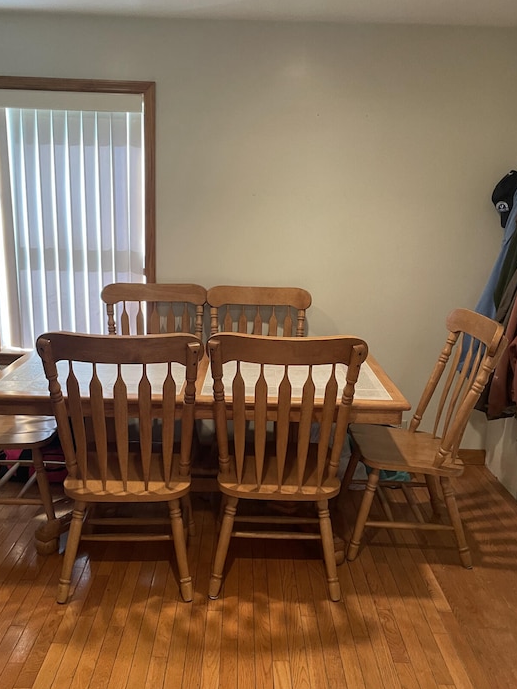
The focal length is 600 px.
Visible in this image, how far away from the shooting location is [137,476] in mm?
2110

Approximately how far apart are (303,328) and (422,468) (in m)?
1.00

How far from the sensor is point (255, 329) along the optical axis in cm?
303

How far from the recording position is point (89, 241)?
3105 mm

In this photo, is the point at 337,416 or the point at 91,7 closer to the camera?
the point at 337,416

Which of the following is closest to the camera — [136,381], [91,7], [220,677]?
[220,677]

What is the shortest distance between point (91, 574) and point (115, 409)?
0.78 meters

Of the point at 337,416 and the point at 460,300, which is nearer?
the point at 337,416

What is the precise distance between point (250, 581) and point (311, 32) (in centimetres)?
251

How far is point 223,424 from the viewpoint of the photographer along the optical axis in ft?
6.53

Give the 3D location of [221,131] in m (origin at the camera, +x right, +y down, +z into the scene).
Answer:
(-0.19, -1.06, 3.00)

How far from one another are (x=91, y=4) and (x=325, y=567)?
105 inches

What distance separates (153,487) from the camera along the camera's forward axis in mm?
2041

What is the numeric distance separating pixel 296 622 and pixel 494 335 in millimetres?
1215

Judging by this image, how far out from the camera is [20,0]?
2.71 meters

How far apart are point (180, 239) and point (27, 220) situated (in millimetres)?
797

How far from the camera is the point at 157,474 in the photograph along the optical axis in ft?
6.94

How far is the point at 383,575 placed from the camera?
2.33 meters

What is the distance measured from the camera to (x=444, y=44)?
2.94 meters

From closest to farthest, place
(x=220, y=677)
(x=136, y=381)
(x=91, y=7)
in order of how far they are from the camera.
(x=220, y=677) < (x=136, y=381) < (x=91, y=7)

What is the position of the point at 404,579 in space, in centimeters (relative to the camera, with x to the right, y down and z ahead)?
(56, 91, 231)

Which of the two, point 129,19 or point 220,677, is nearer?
point 220,677

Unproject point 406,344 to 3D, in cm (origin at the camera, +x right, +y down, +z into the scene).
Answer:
(80, 0, 325)
